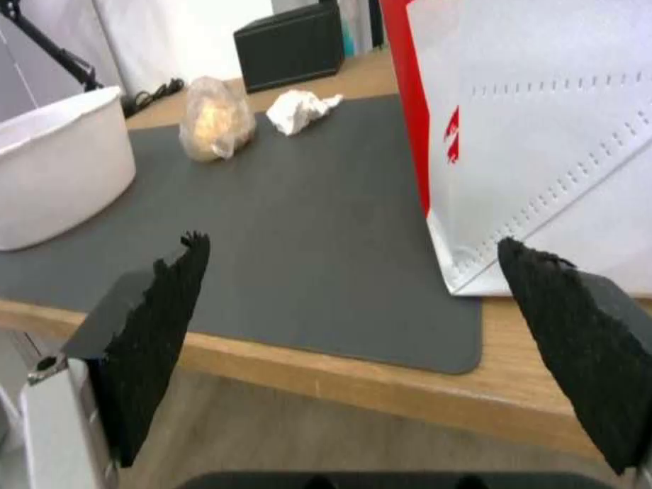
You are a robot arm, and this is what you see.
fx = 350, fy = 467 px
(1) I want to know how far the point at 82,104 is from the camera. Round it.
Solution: 53 cm.
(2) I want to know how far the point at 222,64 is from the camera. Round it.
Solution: 92 cm.
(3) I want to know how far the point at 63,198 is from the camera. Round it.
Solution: 40 cm.
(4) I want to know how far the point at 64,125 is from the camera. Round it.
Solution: 38 cm.
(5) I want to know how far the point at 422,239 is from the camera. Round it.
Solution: 28 cm.
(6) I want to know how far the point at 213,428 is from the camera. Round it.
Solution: 111 cm.
